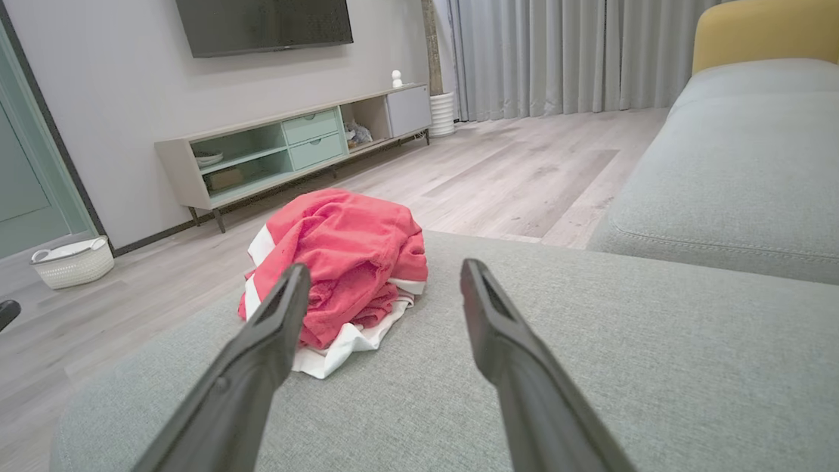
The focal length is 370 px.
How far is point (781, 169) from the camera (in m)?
0.517
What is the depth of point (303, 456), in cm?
24.2
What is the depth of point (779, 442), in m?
0.177
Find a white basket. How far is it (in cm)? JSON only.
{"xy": [69, 260], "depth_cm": 166.0}
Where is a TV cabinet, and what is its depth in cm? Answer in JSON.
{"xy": [287, 147], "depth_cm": 219.5}
